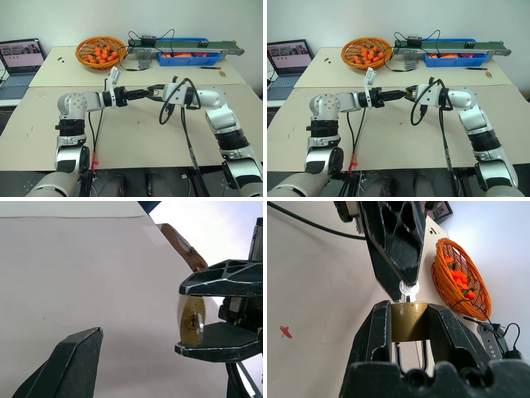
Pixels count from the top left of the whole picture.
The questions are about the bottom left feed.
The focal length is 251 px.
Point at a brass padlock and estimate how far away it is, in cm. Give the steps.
Location: (193, 322)
Opposite edges: (177, 321), (204, 321)
Span in pixels = 204 - 177 = 27 px
True span ≈ 1.2 cm
Distance from the camera = focal length × true span / span in pixels = 251 × 1.2 / 27 = 11.2 cm
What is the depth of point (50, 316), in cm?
24.3
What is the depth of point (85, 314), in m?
0.282
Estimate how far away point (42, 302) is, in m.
0.245
